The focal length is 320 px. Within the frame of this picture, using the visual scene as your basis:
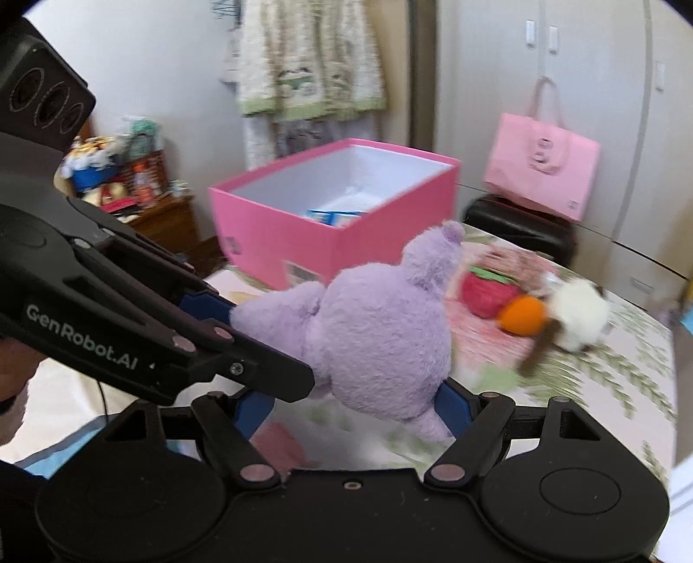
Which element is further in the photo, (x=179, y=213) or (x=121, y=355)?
(x=179, y=213)

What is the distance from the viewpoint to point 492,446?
2.55 inches

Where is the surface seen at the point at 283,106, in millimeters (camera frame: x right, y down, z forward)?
(-228, -652, 896)

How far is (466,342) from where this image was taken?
0.299 metres

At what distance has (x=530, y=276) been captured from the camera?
31.6 centimetres

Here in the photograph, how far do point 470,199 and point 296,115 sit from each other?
668 millimetres

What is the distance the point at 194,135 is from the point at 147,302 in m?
1.576

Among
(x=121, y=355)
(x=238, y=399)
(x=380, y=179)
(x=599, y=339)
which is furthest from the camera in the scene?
(x=380, y=179)

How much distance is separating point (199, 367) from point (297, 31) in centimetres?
113.5

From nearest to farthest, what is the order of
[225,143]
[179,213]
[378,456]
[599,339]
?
1. [378,456]
2. [599,339]
3. [179,213]
4. [225,143]

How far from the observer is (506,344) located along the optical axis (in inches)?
11.59

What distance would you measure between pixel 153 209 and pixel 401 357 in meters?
1.205

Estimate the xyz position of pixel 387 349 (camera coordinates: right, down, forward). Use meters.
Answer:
(0.012, 0.016, 0.112)

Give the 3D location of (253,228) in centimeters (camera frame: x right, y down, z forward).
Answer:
(-10.4, -8.0, 32.0)

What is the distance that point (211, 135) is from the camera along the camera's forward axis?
4.285 ft

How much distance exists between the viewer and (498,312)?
31.2cm

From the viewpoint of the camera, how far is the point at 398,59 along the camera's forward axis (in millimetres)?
971

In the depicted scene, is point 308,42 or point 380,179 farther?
point 308,42

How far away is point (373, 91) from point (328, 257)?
104.5 centimetres

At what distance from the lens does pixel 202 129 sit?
1257mm

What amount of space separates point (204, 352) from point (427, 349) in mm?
77

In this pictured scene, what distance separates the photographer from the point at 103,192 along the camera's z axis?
904 mm

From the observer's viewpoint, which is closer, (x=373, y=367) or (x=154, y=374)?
(x=154, y=374)
